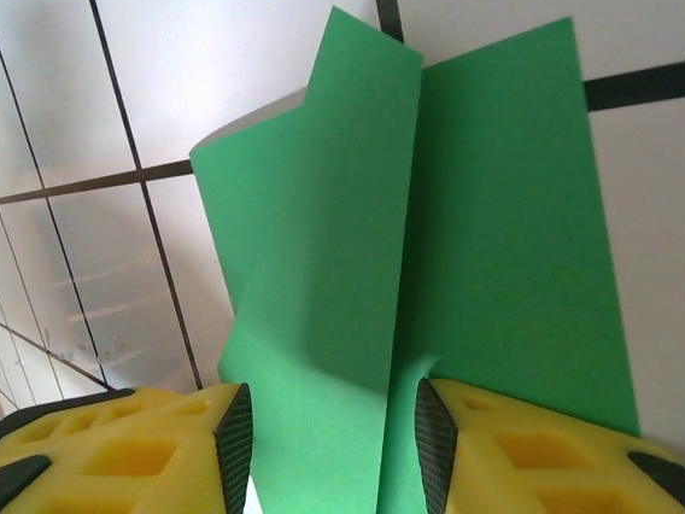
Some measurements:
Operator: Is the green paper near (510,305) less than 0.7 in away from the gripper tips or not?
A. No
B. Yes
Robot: A
